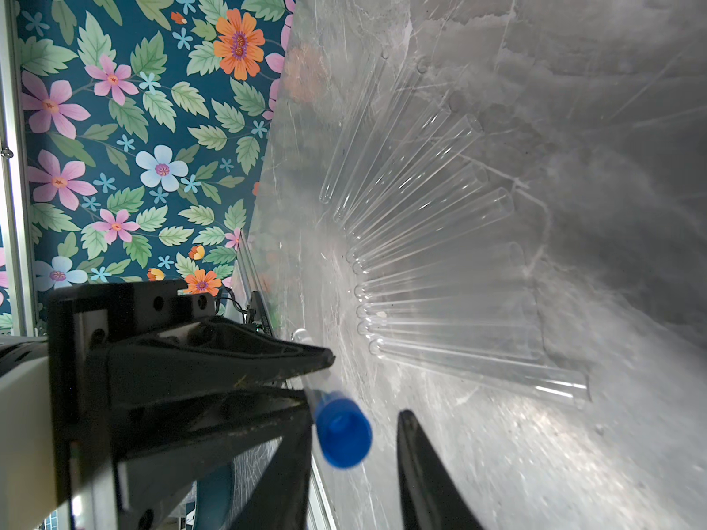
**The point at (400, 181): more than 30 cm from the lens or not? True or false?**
false

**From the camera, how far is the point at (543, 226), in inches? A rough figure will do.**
6 in

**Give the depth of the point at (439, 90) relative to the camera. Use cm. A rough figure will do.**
22 cm

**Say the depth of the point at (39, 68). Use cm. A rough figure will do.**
46 cm

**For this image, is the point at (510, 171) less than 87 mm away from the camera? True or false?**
false

